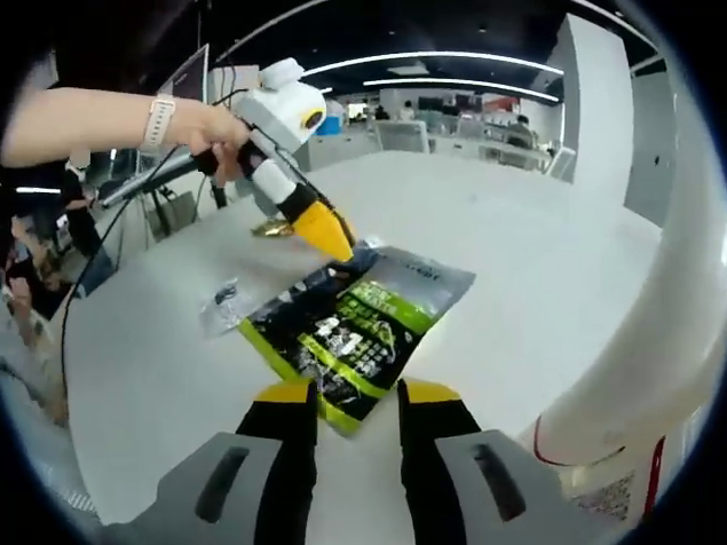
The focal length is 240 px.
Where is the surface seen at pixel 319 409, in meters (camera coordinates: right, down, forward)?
(-0.023, 0.072, 0.112)

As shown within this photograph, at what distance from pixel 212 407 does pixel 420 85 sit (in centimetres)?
585.4

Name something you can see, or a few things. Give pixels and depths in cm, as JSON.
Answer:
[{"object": "green-and-black pouch", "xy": [340, 336], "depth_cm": 15.0}, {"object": "white table", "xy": [546, 261], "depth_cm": 21.4}]

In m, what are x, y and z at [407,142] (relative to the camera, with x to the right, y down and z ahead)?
(0.345, -1.019, 1.693)

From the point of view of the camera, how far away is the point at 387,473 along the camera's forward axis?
83 mm

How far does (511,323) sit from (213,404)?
0.207m

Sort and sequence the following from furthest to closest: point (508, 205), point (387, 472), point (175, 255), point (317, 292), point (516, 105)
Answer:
1. point (516, 105)
2. point (508, 205)
3. point (175, 255)
4. point (317, 292)
5. point (387, 472)

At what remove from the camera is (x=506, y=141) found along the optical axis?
233.5 centimetres

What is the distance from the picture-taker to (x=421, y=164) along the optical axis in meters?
0.666

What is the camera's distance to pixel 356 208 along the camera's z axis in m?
0.348

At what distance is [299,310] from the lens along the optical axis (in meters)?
0.171

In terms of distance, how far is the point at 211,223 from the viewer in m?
0.361

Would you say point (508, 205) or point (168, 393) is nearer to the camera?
point (168, 393)

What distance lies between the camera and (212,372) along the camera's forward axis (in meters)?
0.129

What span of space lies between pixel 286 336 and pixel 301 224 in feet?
0.259

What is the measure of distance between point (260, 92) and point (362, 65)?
5448 millimetres

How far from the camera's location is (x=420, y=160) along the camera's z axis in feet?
2.367

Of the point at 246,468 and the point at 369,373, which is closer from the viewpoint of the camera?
the point at 246,468
